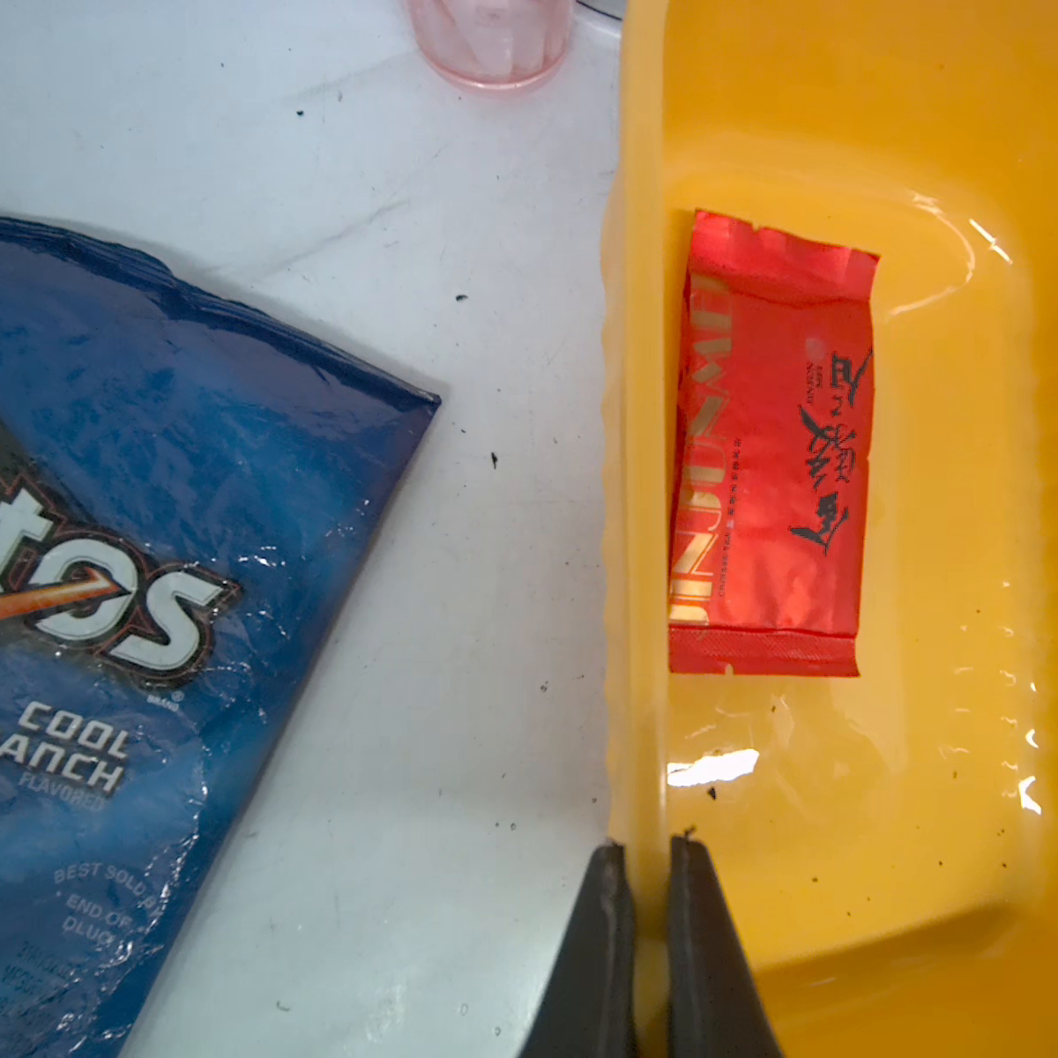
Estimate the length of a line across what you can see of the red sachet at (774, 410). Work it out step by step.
Actual span ≈ 11.2 cm
Opposite edges: (761, 674), (784, 233)
Span in the image = √((784 − 761)² + (674 − 233)²) = 442 px
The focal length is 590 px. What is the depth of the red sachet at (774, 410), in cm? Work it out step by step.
Depth = focal length × actual span ÷ span in the image = 590 × 11.2 ÷ 442 = 15.0 cm
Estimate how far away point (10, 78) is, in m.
0.18
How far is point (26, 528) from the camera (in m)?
0.14
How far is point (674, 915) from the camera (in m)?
0.08
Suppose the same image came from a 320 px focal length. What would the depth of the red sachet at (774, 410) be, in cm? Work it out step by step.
Depth = focal length × actual span ÷ span in the image = 320 × 11.2 ÷ 442 = 8.1 cm
